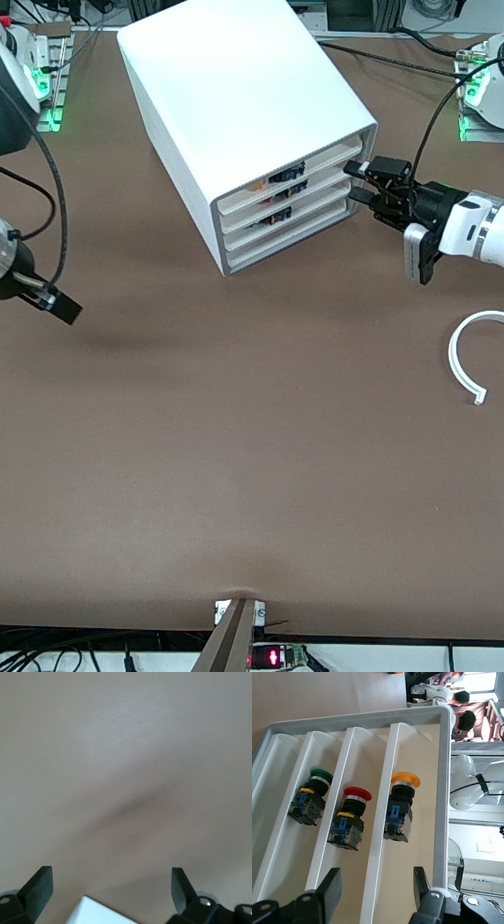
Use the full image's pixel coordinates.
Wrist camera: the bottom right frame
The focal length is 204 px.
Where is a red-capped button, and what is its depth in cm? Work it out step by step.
Location: (349, 819)
Endpoints: (342, 848), (357, 787)
Span in the image = √((357 − 342)² + (848 − 787)²) = 63 px
Real span ≈ 7.8 cm
Distance from the camera = focal length × real span / span in the image = 204 × 7.8 / 63 = 25.3 cm
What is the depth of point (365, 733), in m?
0.289
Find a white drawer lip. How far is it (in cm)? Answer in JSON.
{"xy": [373, 882], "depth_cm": 18.9}
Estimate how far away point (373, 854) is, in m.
0.199
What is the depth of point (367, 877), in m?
0.192
